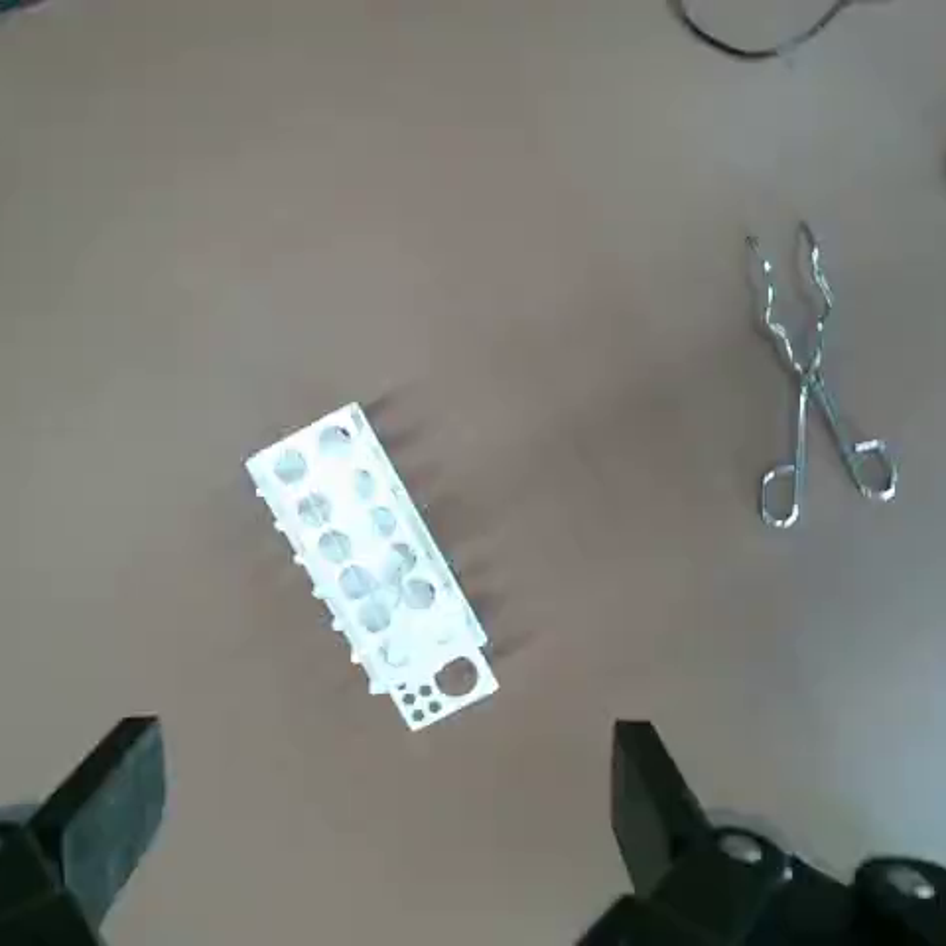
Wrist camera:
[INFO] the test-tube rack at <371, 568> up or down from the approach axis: down
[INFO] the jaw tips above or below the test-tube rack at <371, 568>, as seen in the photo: below
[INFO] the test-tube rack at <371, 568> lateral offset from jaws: left by 4.0 cm
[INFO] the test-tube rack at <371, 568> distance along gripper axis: 36.2 cm
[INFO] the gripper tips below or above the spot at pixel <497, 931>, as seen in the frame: above
